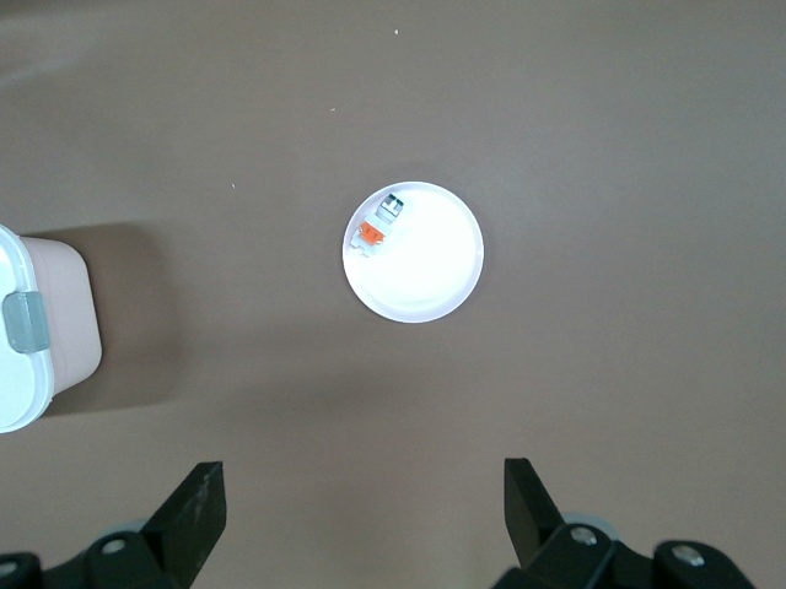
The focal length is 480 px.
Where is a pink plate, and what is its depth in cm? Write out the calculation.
Position in the image: (430, 276)
Edges: (363, 202), (463, 302)
Size in the image = sqrt((463 - 363)**2 + (302 - 202)**2) = 141 px
True size ~ 18.6 cm
Depth = focal length * true size / size in the image = 480 * 18.6 / 141 = 63.3 cm
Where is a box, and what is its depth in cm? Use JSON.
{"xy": [37, 333], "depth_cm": 50.8}
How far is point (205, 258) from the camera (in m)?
0.650
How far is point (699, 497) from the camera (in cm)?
66.0
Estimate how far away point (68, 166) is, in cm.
64.3
